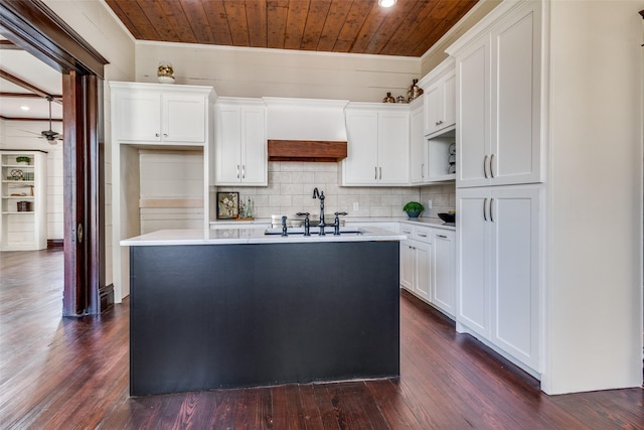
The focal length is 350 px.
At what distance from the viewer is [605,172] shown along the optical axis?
6.69 ft

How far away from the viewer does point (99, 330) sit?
3.02m

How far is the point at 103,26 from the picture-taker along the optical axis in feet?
11.5

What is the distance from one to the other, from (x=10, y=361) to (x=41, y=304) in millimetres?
1536

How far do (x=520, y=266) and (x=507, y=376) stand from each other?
0.71m

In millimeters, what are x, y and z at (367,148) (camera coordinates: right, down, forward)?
(590, -856, 4500)

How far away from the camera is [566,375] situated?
6.61ft

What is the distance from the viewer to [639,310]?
2070 mm

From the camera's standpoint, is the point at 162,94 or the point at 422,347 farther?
the point at 162,94

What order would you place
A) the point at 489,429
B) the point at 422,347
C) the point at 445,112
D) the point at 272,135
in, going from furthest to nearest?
the point at 272,135 > the point at 445,112 > the point at 422,347 > the point at 489,429

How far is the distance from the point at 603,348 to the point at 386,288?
50.8 inches

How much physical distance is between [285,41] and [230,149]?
1.53 meters

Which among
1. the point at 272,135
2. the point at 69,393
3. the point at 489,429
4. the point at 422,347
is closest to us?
the point at 489,429

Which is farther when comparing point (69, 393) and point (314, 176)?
point (314, 176)

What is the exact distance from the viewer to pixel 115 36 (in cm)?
380

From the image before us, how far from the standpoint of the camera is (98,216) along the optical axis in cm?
348

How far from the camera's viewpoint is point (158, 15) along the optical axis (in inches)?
147

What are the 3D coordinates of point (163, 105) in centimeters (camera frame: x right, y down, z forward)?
(-171, -119, 377)

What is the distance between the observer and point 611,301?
2051 millimetres

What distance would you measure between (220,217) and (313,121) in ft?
5.46

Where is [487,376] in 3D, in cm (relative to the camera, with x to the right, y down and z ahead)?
(106, 103, 224)

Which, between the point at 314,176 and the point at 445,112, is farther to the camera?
the point at 314,176

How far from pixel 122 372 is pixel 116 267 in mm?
1811
